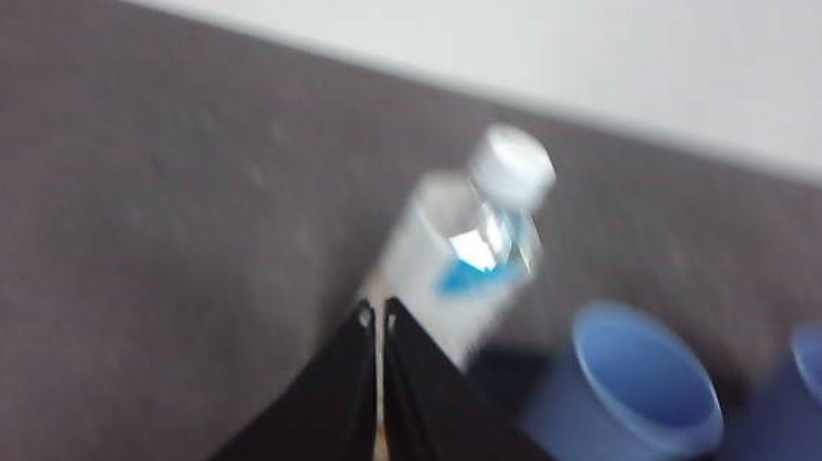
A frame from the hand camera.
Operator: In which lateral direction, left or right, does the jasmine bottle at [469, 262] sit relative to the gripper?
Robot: right
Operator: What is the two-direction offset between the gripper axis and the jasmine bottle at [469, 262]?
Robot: 36 millimetres to the right, 65 millimetres down
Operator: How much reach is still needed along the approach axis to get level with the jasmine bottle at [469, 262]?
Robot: 138 millimetres
